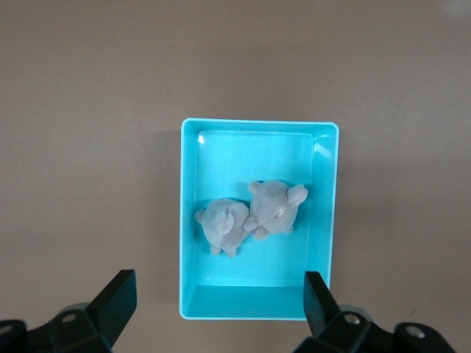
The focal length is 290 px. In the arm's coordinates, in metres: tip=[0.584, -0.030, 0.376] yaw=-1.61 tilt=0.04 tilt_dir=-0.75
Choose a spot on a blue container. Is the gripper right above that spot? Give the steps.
Blue container: pixel (251, 158)
Spot straight below the gripper: (226, 206)
Offset right in the picture ≈ 0.048 m
Offset up in the picture ≈ 0.081 m
Picture right, in the arm's axes = (cos(yaw), sin(yaw)) = (cos(-1.61), sin(-1.61)) = (-0.039, -0.999)
Picture up, in the arm's axes = (-sin(yaw), cos(yaw)) = (0.999, -0.039)
Move = offset right × picture right + offset up × picture up = 0.048 × (-0.039, -0.999) + 0.081 × (0.999, -0.039) = (0.079, -0.051) m
Goal = tip + move = (0.584, -0.030) + (0.079, -0.051) = (0.663, -0.081) m
Length of the move = √(0.079² + (-0.051)²) = 0.094 m
Lined up (within 0.02 m)? 0.094 ≥ 0.02, so no
